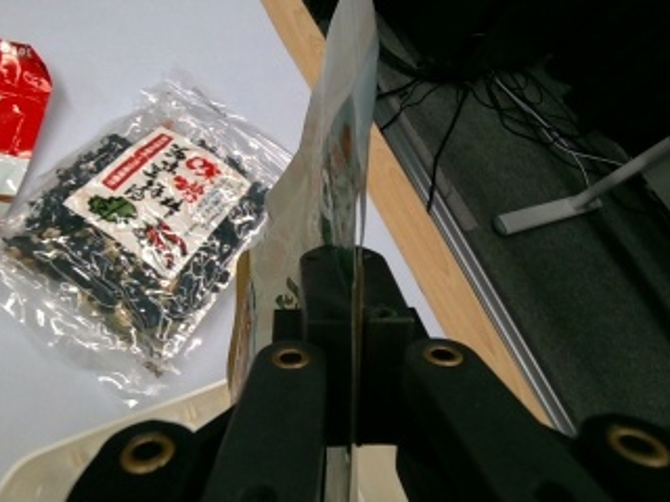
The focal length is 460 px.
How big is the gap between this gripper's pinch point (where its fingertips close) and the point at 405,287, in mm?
339

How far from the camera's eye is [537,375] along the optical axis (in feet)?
4.36

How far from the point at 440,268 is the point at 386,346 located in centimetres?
42.5

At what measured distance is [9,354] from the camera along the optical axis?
295mm

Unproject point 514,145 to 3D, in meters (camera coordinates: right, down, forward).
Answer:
(0.660, -0.393, 1.743)

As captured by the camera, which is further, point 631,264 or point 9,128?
point 631,264

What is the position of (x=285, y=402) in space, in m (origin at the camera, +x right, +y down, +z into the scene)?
(-0.007, 0.020, 0.060)

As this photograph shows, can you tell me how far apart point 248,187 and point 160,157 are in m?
0.08

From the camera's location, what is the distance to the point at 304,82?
0.52 metres

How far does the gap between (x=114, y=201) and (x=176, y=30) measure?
0.24 meters

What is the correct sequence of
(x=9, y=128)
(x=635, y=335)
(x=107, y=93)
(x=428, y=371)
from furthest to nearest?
1. (x=635, y=335)
2. (x=107, y=93)
3. (x=9, y=128)
4. (x=428, y=371)

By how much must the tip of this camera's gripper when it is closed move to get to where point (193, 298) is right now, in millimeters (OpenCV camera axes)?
(-108, 30, 230)

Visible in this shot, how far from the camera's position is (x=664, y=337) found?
5.209ft

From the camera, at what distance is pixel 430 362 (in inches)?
2.76

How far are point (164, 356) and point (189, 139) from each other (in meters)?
0.20

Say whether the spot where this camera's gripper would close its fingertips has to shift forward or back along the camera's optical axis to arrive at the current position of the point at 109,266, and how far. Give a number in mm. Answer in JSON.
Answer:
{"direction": "forward", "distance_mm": 207}

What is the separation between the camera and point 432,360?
0.232ft

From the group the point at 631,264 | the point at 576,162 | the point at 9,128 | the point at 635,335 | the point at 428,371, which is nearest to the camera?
the point at 428,371

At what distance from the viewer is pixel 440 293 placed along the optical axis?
0.47 meters

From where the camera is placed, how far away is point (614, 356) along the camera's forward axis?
1468mm

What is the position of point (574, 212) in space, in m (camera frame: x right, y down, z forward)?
(0.830, -0.135, 1.648)

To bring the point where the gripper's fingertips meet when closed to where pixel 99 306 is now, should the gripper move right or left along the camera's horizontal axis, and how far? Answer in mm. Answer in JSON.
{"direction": "left", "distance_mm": 168}

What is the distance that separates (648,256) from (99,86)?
1.91m

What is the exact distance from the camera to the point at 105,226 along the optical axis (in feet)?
1.08

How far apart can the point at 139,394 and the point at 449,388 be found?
30.6cm

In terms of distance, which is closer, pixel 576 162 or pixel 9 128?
pixel 9 128

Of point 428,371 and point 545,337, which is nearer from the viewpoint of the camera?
point 428,371
